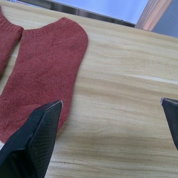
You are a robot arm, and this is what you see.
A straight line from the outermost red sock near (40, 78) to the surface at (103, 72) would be 78 millimetres long.
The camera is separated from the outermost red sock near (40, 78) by 178 millimetres.
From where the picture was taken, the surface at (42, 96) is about 168 millimetres away.
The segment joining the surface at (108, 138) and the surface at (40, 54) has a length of 137 millimetres.
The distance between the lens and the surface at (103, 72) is 190 millimetres.
